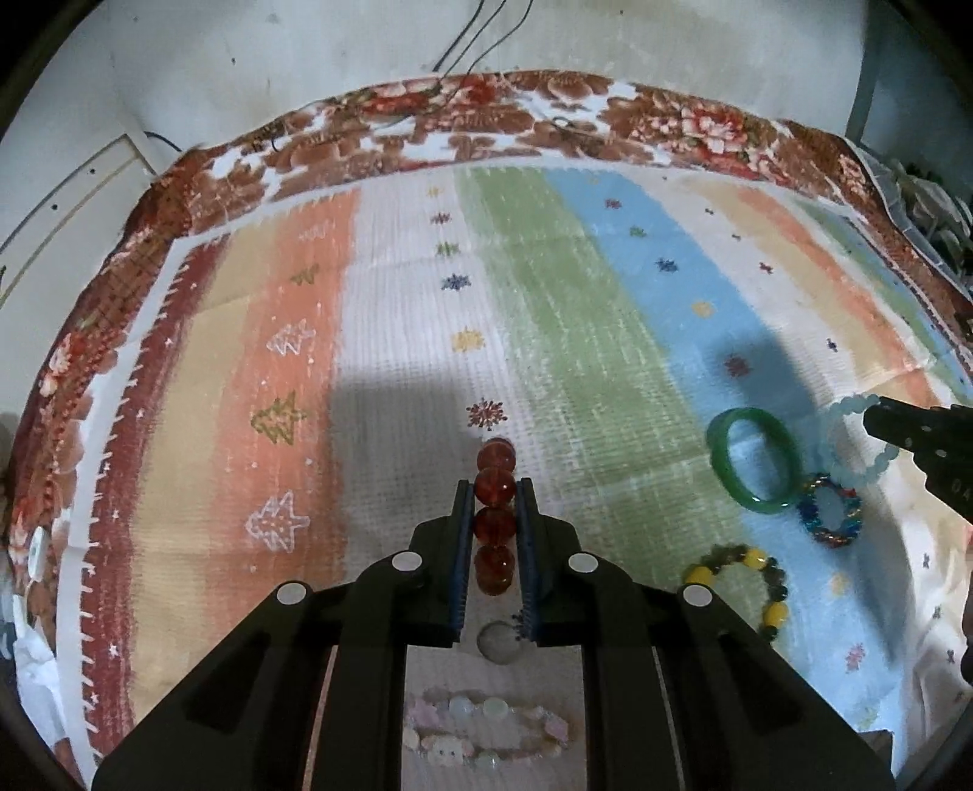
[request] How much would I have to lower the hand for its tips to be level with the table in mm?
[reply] 58
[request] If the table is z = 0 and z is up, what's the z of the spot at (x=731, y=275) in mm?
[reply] 0
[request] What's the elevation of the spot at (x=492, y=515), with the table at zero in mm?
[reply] 75
